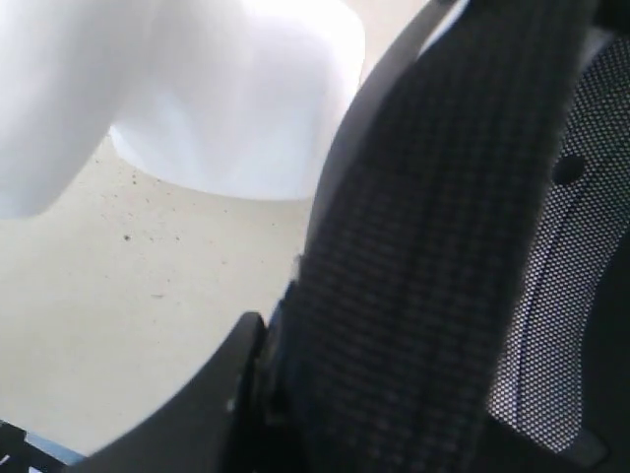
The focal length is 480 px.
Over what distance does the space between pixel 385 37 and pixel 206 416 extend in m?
0.301

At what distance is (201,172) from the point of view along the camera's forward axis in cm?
33.1

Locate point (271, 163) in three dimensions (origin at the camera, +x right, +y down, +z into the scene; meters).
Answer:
(-0.027, -0.034, 0.314)

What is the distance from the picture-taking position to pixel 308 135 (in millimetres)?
303

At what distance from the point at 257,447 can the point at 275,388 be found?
1.1cm

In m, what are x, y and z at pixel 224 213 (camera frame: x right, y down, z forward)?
(-0.062, -0.002, 0.342)

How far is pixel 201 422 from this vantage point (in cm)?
7.2

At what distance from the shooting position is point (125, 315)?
0.355 metres

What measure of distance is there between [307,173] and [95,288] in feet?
0.618

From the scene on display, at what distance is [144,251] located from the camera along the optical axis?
0.357 m

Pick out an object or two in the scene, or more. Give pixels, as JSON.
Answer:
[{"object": "woven padding", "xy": [443, 226]}]

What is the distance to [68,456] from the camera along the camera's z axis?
0.352 meters

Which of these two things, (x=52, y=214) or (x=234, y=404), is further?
(x=52, y=214)

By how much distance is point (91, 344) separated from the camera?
36.2cm

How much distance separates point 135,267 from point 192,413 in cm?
30.5

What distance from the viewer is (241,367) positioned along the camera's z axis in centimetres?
8.9

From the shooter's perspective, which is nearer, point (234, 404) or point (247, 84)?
point (234, 404)
